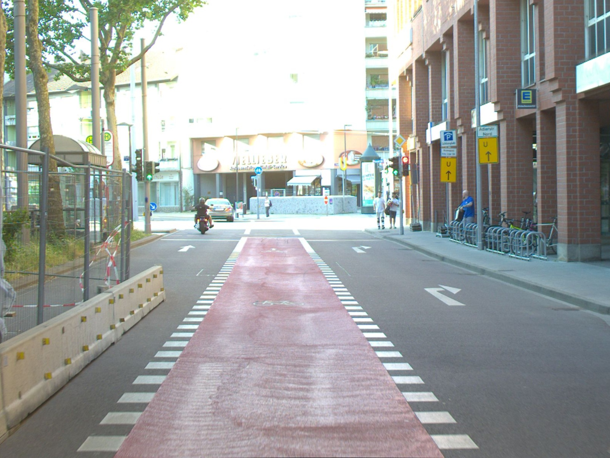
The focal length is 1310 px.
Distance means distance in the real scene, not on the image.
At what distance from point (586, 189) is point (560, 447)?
853 inches

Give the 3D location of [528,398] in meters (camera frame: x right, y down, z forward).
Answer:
(1.78, 1.34, 10.39)

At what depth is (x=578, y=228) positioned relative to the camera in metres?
29.6

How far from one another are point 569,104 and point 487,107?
22.5 feet

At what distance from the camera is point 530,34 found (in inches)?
1447

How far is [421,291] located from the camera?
73.0ft

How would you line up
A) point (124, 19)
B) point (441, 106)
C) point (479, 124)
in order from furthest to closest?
1. point (441, 106)
2. point (124, 19)
3. point (479, 124)

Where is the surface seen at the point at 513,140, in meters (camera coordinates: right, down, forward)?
(5.93, -2.49, 37.08)

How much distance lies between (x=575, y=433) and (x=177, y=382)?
3.89 m

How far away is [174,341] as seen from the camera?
48.3 ft

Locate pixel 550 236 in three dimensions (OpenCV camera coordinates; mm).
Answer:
(5930, 187, 31427)

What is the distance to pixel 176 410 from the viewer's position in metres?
9.79

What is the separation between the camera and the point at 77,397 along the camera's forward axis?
34.5ft

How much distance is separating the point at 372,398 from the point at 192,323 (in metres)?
6.63

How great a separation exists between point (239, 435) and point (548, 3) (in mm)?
26495

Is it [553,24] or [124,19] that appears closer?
[553,24]

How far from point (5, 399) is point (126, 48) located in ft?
142

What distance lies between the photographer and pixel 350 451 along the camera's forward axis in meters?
8.24

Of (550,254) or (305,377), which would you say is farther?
(550,254)

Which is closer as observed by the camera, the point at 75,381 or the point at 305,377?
the point at 75,381

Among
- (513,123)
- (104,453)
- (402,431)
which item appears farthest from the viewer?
(513,123)

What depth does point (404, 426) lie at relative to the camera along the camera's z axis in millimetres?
9145

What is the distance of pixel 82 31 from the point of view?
49.8 metres
